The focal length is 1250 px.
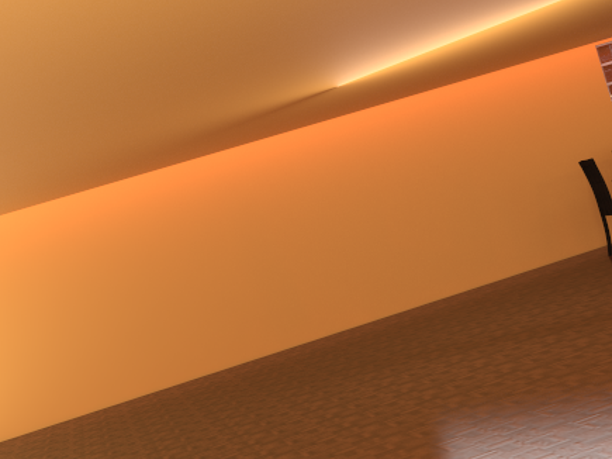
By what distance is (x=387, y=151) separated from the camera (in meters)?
10.7

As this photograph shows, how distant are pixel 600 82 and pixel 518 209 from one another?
4.47 feet

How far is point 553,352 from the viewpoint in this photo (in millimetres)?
6239

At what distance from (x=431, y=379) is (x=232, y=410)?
162cm

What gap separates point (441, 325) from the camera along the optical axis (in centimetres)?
879

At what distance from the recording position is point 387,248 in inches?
419

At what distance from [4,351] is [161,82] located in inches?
214

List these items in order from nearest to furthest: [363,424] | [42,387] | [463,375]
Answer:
[363,424], [463,375], [42,387]

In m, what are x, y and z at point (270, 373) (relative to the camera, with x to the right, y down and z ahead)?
(-0.26, 1.05, 9.03)

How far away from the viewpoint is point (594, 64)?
1107 centimetres

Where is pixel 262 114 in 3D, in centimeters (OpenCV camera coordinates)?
(-28, -73, 795)

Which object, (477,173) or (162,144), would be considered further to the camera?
(477,173)

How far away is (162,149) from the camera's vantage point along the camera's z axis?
8.28 metres

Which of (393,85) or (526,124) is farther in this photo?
(526,124)

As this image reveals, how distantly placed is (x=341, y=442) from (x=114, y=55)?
2202 millimetres

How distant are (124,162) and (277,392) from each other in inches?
73.3

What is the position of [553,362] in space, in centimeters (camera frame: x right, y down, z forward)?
(118, 64, 596)

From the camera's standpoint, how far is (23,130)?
17.4 ft

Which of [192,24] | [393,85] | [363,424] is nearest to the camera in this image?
[192,24]

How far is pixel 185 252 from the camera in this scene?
33.9 feet

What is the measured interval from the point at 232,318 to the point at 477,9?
4998 millimetres

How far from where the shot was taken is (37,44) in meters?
3.62
